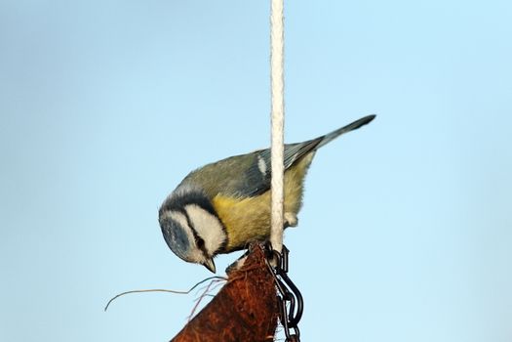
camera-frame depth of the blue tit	426 millimetres
